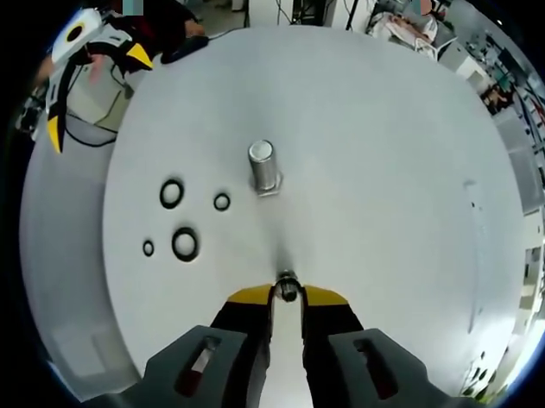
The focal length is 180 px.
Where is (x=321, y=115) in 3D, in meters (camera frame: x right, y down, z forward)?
(0.060, -0.111, 0.202)

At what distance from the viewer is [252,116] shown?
203 mm

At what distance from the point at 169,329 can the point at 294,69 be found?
0.39m

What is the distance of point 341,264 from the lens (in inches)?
6.37

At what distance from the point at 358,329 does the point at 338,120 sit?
218mm

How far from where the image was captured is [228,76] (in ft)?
0.74

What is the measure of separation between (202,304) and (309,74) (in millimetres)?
331

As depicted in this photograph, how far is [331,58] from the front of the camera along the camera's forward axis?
9.37 inches

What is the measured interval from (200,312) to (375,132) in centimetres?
29.3

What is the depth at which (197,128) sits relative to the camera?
0.20 meters

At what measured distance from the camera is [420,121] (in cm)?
20.5

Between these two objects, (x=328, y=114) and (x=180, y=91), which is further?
(x=180, y=91)

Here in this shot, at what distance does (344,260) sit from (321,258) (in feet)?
0.08

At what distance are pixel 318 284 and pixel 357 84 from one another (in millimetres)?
287

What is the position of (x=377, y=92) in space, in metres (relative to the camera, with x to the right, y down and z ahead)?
(0.163, -0.179, 0.217)

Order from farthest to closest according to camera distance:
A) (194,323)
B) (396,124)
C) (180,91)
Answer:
(180,91), (396,124), (194,323)

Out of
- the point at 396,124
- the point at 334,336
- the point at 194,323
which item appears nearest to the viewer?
the point at 334,336

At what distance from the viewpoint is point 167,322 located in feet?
0.49

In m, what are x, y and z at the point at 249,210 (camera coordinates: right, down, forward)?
(-0.023, 0.007, 0.177)

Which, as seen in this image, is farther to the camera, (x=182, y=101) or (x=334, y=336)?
(x=182, y=101)

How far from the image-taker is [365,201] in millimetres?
176

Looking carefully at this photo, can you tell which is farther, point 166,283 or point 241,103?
point 241,103

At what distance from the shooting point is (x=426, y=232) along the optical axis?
0.16 meters
